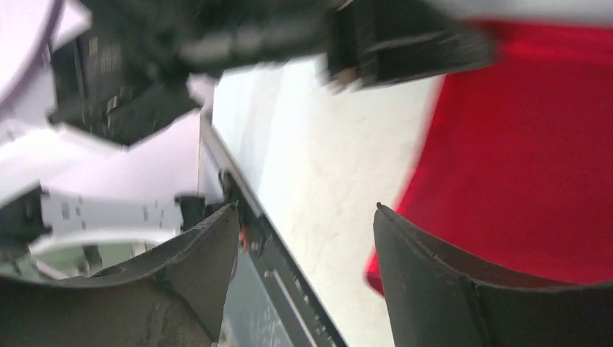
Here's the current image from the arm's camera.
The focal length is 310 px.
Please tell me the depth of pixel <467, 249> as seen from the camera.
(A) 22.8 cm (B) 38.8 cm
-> (A) 22.8 cm
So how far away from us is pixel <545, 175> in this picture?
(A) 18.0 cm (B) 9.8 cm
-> (A) 18.0 cm
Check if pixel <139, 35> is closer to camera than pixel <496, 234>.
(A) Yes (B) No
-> (A) Yes
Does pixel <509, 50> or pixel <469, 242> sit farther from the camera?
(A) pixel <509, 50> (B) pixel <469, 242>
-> (B) pixel <469, 242>
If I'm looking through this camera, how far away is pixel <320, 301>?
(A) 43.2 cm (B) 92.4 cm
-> (A) 43.2 cm
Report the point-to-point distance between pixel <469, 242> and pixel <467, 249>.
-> 0.6 cm
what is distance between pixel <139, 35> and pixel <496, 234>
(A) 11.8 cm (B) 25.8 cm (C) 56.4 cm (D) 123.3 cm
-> (B) 25.8 cm
